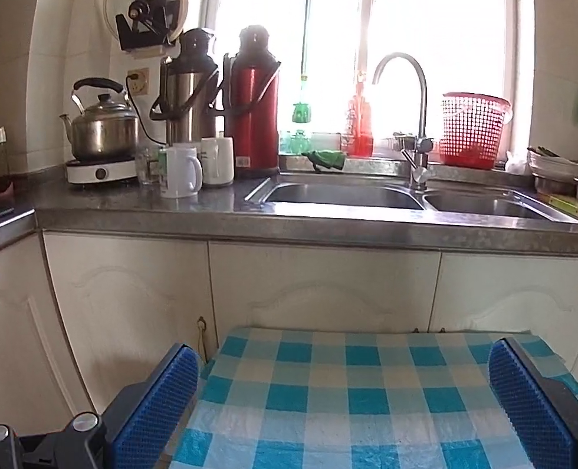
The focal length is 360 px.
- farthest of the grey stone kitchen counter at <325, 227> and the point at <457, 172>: the point at <457, 172>
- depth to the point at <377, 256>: 23.3 inches
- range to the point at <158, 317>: 26.9 inches
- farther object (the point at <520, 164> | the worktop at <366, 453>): the point at <520, 164>
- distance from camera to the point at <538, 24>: 32.5 inches
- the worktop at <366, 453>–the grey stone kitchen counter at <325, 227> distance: 13.3 inches
